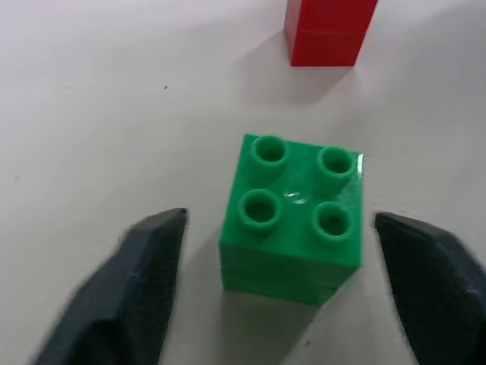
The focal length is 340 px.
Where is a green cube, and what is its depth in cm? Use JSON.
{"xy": [292, 219], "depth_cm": 8.5}
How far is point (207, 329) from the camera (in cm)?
10.2
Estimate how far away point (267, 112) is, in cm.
15.5
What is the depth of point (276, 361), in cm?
9.9
